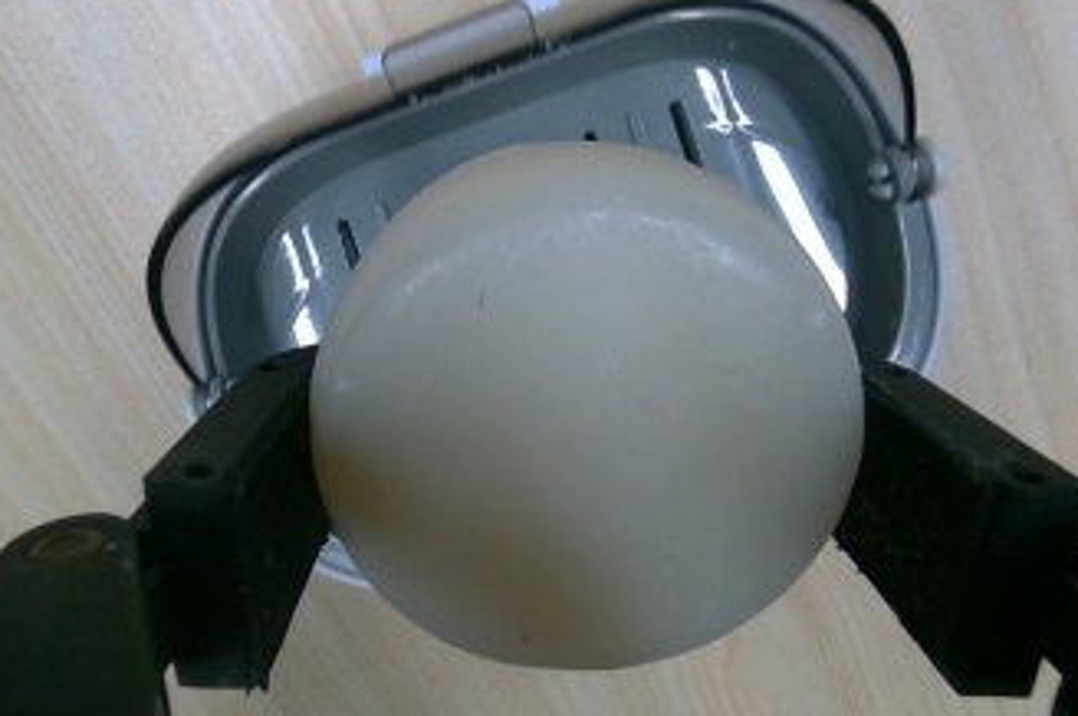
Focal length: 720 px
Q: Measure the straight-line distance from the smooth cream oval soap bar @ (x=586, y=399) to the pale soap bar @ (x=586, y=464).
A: 7 millimetres
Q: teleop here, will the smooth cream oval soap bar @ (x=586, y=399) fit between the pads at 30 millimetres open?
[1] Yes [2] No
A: 2
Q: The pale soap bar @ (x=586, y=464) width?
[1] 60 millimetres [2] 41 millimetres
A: 1
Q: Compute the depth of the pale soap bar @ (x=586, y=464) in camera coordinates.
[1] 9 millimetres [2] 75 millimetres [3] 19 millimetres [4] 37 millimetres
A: 2
